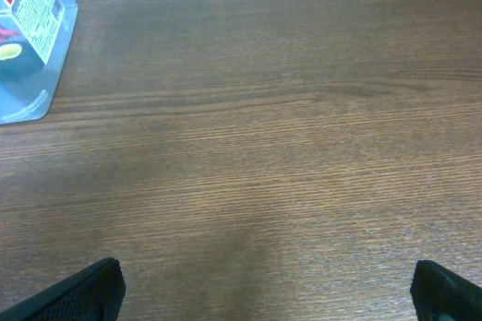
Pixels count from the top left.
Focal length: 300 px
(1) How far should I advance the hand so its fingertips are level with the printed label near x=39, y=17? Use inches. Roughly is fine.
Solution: 8
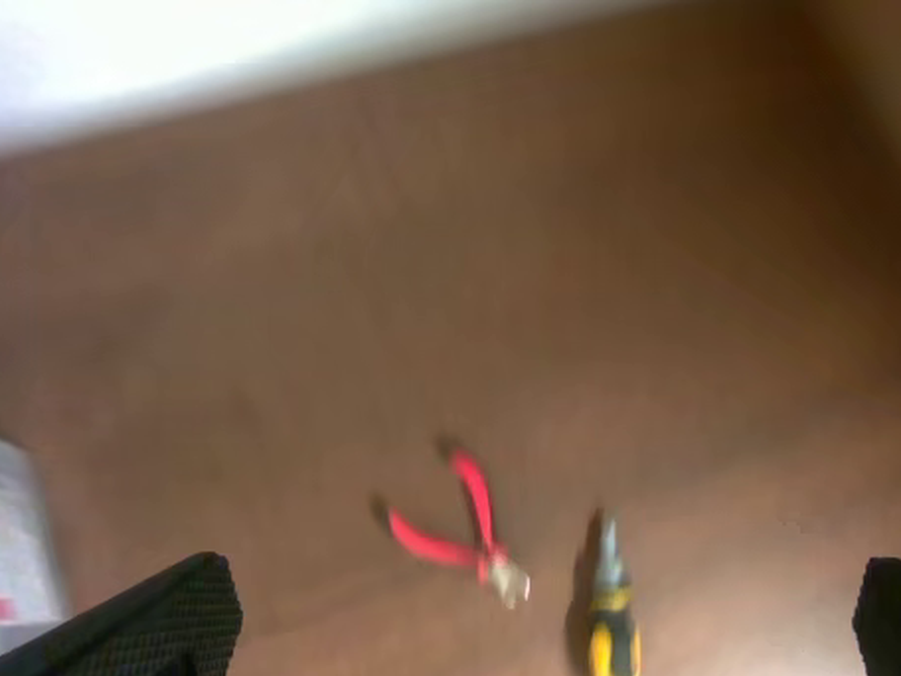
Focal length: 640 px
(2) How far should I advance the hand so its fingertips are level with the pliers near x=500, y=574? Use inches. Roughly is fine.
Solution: 10
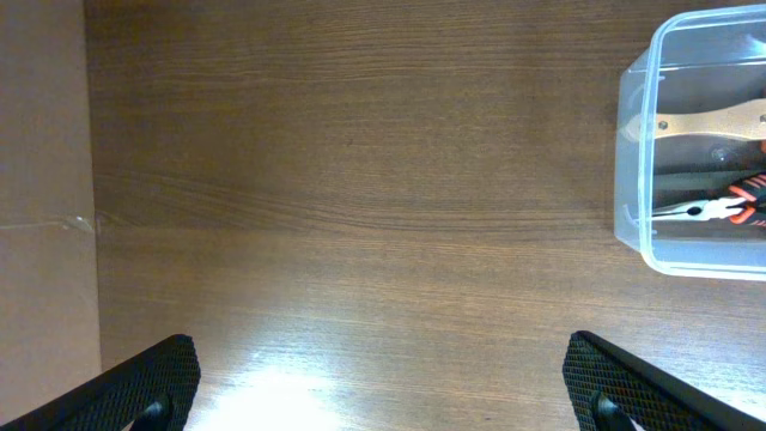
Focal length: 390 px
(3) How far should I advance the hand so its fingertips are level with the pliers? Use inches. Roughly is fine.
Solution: 9
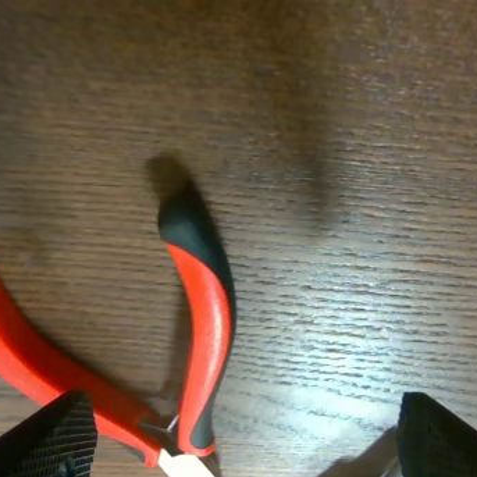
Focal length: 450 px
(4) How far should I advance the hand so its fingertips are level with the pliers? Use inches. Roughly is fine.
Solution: 1
